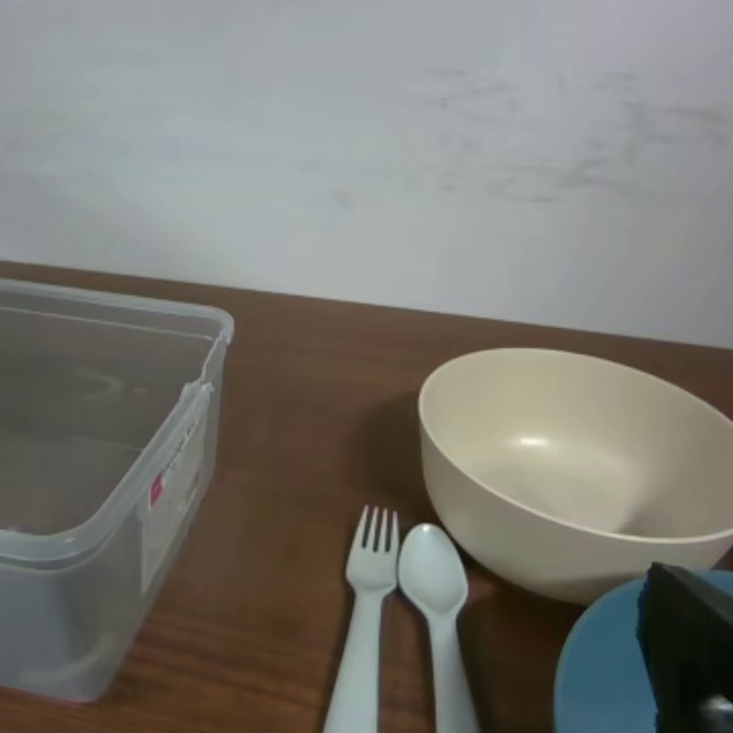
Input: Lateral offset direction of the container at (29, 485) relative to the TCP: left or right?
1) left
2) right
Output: 1
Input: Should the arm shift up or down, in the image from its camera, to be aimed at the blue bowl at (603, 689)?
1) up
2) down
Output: 2
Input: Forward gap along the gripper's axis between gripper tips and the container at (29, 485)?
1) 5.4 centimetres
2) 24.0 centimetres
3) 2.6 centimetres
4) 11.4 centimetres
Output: 2
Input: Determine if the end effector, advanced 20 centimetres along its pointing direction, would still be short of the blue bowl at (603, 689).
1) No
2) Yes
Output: 1
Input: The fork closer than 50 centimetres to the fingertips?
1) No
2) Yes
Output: 2
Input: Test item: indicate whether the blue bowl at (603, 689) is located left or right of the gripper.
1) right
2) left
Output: 1
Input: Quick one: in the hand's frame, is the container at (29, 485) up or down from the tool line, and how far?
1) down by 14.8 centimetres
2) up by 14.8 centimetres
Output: 1
